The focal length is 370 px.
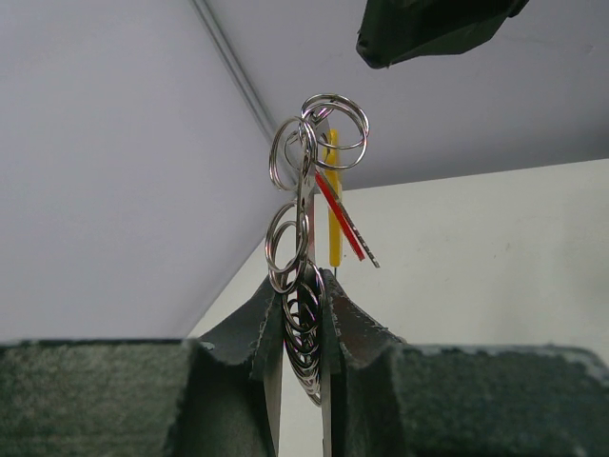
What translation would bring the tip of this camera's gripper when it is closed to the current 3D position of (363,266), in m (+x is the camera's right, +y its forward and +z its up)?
(0.102, 0.498, -0.041)

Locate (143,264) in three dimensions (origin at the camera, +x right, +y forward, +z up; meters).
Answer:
(-0.301, 0.691, -0.059)

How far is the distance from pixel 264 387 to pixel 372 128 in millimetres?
807

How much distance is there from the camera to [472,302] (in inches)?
19.33

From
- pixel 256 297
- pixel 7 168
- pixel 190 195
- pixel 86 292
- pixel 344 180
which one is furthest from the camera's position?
pixel 344 180

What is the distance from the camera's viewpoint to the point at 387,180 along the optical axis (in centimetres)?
88.1

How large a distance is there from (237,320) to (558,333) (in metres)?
0.444

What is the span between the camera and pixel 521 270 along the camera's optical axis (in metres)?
0.493

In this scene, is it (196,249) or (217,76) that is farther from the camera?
(217,76)

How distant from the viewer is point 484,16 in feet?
0.503

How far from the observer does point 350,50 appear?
72.3 centimetres

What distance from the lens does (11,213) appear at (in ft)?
1.781

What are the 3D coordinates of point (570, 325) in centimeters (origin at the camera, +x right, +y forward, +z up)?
(29.5, 41.0, -10.3)

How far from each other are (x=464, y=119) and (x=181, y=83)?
1.869ft

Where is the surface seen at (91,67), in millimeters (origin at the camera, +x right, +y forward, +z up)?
(-367, 635, 284)

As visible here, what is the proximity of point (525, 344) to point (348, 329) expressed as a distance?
0.421 meters

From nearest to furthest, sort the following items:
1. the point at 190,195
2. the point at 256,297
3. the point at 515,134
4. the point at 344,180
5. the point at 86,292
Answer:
the point at 256,297
the point at 86,292
the point at 515,134
the point at 190,195
the point at 344,180

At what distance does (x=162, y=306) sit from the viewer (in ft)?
2.347

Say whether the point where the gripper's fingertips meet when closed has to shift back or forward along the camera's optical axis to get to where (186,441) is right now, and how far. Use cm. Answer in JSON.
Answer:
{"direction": "back", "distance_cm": 11.5}

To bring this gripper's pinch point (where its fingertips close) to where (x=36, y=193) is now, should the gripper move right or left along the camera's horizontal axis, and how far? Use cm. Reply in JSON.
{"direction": "left", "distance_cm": 41.3}

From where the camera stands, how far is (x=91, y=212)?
2.055 feet

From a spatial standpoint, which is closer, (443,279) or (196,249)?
(443,279)

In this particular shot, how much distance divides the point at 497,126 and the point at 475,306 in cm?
37.6

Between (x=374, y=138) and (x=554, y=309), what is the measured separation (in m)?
0.513

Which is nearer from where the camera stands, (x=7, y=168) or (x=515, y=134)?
(x=7, y=168)

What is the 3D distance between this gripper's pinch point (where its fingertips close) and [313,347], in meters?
0.035

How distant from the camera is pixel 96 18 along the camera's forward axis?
2.114 ft
